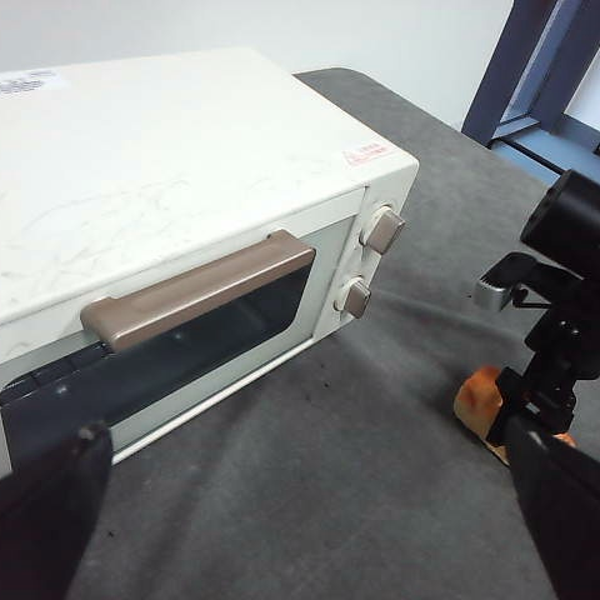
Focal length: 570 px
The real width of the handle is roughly twenty-six millimetres.
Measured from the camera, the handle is two hundred ninety-eight millimetres away.
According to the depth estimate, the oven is three hundred twenty-four millimetres from the camera.
